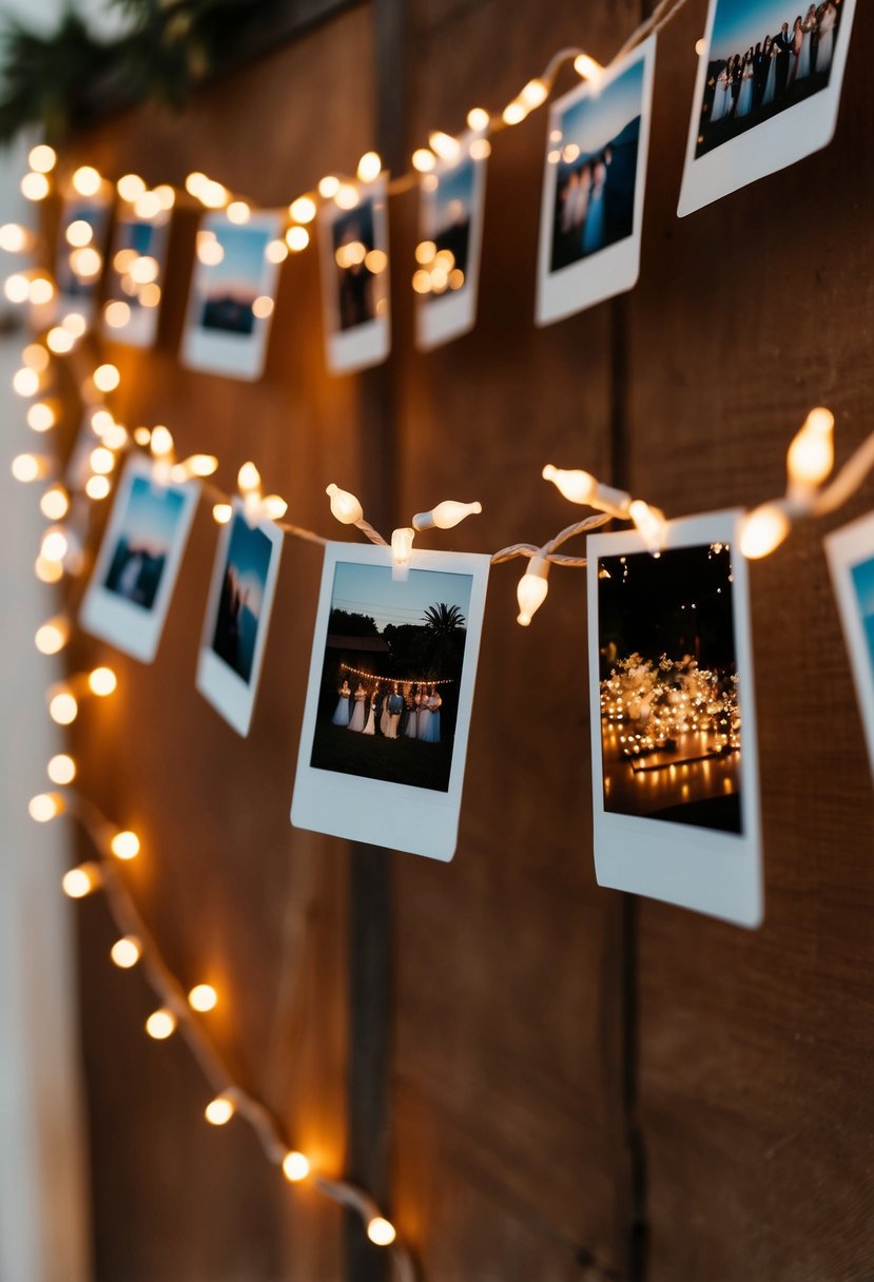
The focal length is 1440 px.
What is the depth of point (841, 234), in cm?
37.0
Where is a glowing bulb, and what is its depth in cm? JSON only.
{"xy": [813, 450], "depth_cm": 27.7}
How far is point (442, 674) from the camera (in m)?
0.358
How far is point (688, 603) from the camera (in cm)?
32.1
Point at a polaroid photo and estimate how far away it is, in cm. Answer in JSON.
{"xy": [676, 719], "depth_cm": 33.2}
